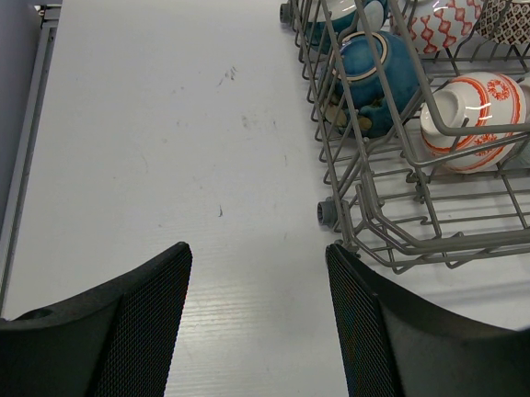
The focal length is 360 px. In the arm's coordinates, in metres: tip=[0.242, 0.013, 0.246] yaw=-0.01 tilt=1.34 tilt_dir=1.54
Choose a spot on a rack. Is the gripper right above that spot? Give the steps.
Rack: pixel (407, 212)
Spot straight below the gripper: (247, 331)
Offset right in the image ≈ 0.184 m
Offset up in the image ≈ 0.138 m
Image right, in the arm's axes = (cos(yaw), sin(yaw)) = (cos(-0.01), sin(-0.01)) = (1.000, -0.010)
Image up, in the arm's axes = (-sin(yaw), cos(yaw)) = (0.010, 1.000)
Move = offset right × image right + offset up × image up = 0.184 × (1.000, -0.010) + 0.138 × (0.010, 1.000) = (0.185, 0.136) m
Goal = tip + move = (0.242, 0.013) + (0.185, 0.136) = (0.427, 0.149) m
Distance to move = √(0.185² + 0.136²) = 0.230 m
Lined up (within 0.02 m)? 0.230 ≥ 0.02, so no
